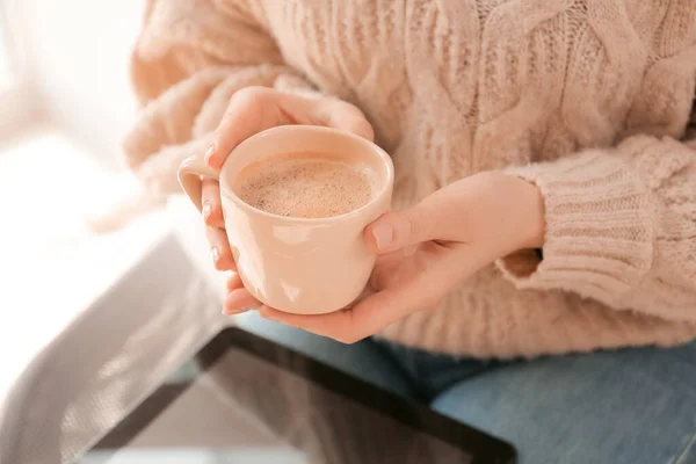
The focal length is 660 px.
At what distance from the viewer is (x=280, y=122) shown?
583 mm

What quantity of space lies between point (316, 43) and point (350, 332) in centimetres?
29

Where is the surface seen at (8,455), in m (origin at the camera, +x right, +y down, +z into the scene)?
(-0.32, 0.21, 0.63)

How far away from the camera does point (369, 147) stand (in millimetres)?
457

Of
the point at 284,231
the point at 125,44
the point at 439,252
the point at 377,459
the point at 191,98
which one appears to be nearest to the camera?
the point at 284,231

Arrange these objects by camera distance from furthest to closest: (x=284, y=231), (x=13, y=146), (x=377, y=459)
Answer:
(x=13, y=146)
(x=377, y=459)
(x=284, y=231)

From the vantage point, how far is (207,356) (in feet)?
2.41

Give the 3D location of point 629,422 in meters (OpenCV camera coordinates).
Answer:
(0.28, 0.19, 0.66)

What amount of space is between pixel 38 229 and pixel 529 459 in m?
1.06

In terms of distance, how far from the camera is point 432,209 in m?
0.49

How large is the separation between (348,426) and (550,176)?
32 cm

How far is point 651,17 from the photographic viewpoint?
58cm

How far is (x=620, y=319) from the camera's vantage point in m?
0.71

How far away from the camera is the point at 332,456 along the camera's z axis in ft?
2.13

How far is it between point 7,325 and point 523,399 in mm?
700

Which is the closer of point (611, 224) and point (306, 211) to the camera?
point (306, 211)

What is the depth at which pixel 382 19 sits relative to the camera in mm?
605

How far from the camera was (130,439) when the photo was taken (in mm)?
641

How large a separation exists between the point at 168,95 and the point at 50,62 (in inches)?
35.8

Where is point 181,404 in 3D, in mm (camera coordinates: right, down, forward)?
(-172, 178, 681)

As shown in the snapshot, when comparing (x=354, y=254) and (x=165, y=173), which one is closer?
(x=354, y=254)

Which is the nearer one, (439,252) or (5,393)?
(439,252)

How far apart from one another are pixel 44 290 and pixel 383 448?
2.24 feet
